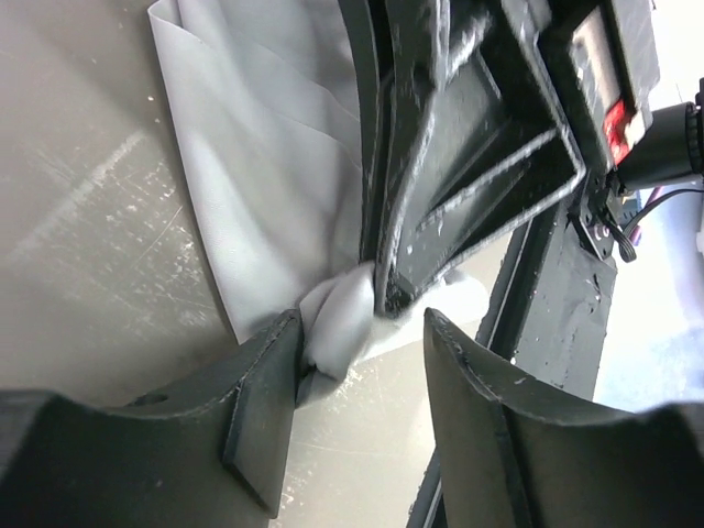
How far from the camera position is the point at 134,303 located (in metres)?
0.122

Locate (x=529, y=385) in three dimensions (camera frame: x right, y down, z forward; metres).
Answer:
(0.033, 0.023, 0.082)

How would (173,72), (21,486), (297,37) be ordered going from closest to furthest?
(21,486) → (173,72) → (297,37)

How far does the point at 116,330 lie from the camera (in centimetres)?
11.9

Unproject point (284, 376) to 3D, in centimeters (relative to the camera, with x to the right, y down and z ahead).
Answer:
(-2.0, 3.1, 12.0)

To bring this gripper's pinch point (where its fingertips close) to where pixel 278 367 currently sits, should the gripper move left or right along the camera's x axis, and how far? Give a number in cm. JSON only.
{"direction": "left", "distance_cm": 2.1}

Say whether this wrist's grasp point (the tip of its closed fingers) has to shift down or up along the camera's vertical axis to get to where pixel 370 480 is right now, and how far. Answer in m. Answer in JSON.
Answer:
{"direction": "down", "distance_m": 0.071}

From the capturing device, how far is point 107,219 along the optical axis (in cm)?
11.9

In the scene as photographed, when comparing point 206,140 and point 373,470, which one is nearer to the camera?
point 206,140

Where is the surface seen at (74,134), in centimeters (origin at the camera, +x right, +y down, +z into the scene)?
(-7.6, -3.5, 11.4)

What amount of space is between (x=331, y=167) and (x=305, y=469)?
115 mm

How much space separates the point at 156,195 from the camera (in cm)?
12.8

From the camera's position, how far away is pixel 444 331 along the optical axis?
0.119 metres

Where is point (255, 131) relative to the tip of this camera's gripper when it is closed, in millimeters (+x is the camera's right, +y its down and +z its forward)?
(-37, -66, 0)

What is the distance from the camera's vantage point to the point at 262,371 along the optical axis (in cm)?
9.5

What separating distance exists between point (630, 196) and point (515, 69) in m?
0.333

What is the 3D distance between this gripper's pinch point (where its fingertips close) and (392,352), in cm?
4.9

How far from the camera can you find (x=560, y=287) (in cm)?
30.4

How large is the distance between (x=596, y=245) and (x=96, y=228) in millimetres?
339

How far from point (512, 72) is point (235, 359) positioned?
0.329 feet

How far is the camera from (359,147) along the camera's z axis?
0.180 m

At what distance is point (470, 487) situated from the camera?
3.33 inches

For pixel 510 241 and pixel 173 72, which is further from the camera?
pixel 510 241

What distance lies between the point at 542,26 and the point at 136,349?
0.136m

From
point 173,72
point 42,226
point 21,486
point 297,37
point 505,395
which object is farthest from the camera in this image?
point 297,37

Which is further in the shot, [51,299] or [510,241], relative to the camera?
[510,241]

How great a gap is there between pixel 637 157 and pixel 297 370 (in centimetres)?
33.7
